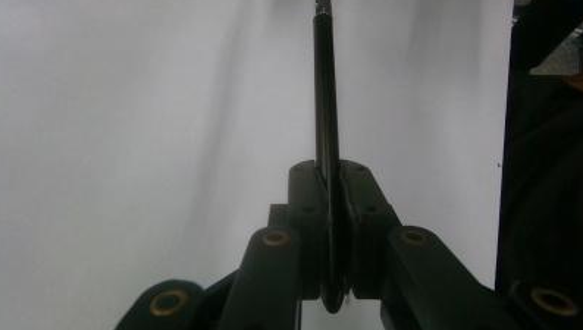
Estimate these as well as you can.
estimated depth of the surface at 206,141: 17 centimetres
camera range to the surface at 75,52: 18 centimetres
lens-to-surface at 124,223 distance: 15 centimetres
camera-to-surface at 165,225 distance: 15 centimetres
